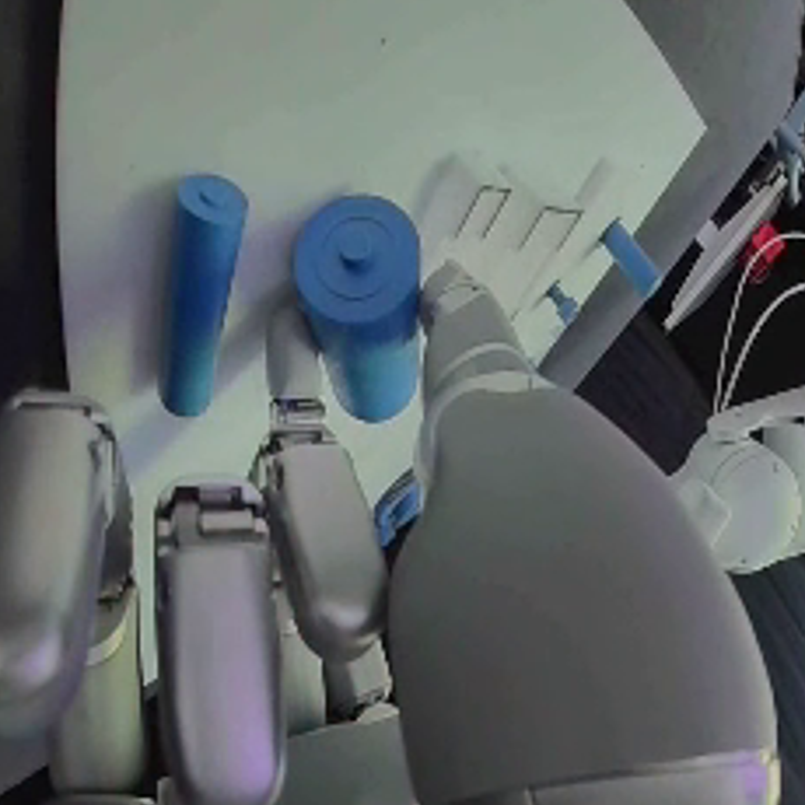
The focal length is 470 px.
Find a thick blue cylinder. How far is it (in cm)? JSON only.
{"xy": [208, 225], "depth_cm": 8.0}
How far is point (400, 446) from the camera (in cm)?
31.0
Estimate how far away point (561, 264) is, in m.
0.25
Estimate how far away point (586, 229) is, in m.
0.24
